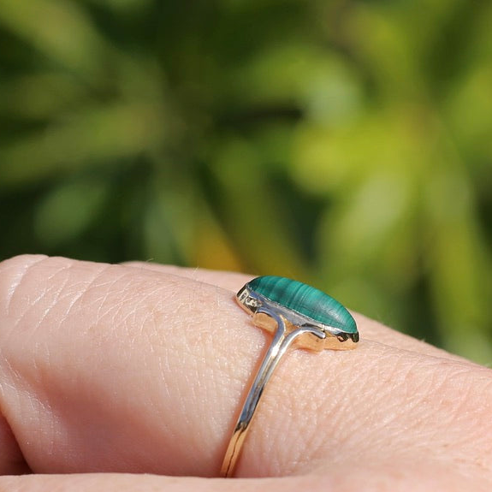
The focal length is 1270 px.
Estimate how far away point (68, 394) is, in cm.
11.5
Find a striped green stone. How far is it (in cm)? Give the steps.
Position in the image: (305, 301)
Opposite edges: (253, 278), (357, 326)
Size in the image = √((357 - 253)² + (326 - 278)²) = 115 px
Actual size ≈ 1.0 cm
Depth = focal length · actual size / size in the image = 1270 · 1.0 / 115 = 11.0 cm
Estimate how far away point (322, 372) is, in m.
0.112
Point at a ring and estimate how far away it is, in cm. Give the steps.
Position in the image: (289, 330)
Opposite edges: (221, 474), (311, 286)
Size in the image = √((311 - 221)² + (474 - 286)²) = 208 px
Actual size ≈ 1.9 cm
Depth = focal length · actual size / size in the image = 1270 · 1.9 / 208 = 11.6 cm
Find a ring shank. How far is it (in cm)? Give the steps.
Position in the image: (260, 384)
Opposite edges: (221, 475), (287, 328)
Size in the image = √((287 - 221)² + (475 - 328)²) = 161 px
Actual size ≈ 1.4 cm
Depth = focal length · actual size / size in the image = 1270 · 1.4 / 161 = 11.0 cm
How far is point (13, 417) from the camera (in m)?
0.117
